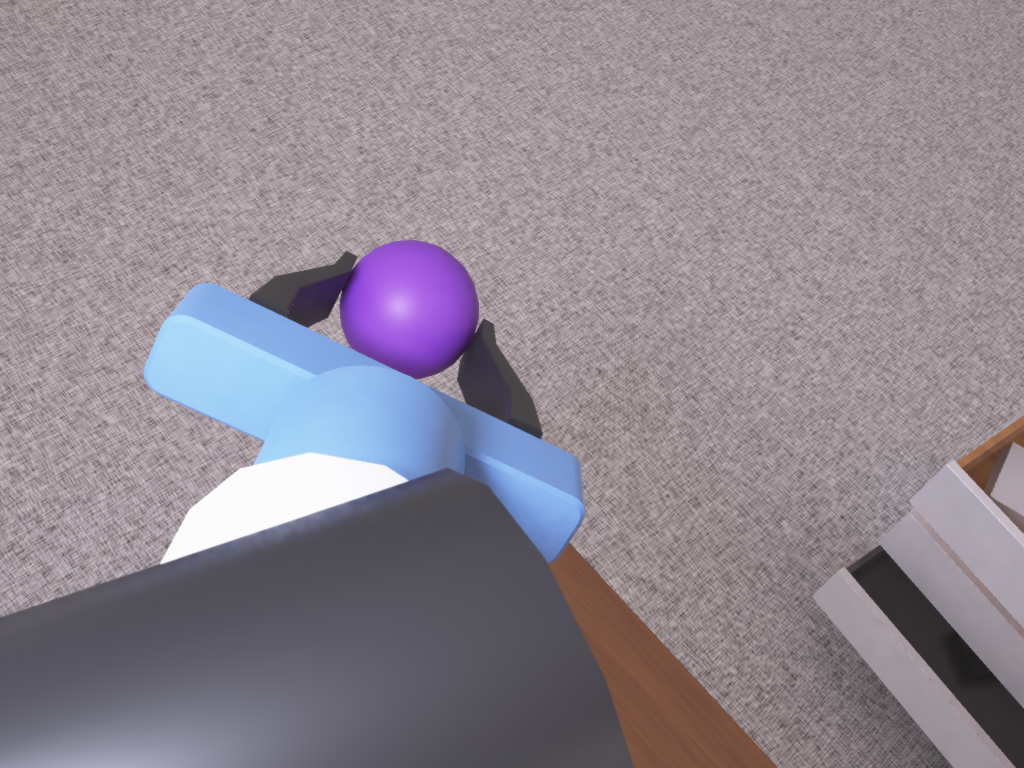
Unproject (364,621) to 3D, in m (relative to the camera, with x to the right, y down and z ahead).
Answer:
(-0.024, 0.039, 0.177)

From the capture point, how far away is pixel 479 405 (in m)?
0.410

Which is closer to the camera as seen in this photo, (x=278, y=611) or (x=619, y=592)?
(x=278, y=611)

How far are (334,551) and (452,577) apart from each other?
0.022 m

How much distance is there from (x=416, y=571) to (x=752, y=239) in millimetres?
1804

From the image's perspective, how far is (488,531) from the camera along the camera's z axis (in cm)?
19.4

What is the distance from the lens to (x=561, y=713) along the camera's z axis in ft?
0.574

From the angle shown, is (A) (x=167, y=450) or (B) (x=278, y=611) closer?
(B) (x=278, y=611)

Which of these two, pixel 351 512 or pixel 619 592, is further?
pixel 619 592

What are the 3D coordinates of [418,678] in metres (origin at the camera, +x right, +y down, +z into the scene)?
(-0.015, 0.047, 0.173)

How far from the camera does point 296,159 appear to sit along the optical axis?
183.6cm

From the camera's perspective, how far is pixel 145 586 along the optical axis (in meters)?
0.192

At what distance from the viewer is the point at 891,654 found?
1336 millimetres

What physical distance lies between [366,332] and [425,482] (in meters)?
0.208

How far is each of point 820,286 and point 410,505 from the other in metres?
1.772

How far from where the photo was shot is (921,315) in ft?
6.162

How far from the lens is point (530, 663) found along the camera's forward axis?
17.8cm
